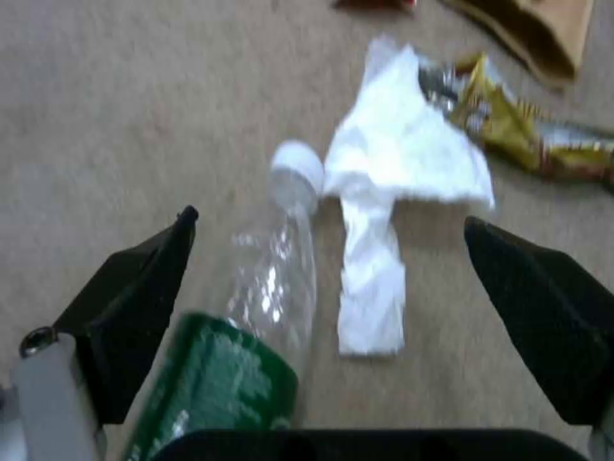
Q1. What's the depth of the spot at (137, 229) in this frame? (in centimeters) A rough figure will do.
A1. 20 centimeters.

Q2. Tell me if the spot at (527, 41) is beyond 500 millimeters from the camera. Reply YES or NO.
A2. NO.

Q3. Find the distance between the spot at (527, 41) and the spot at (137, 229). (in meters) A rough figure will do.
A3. 0.35 meters.

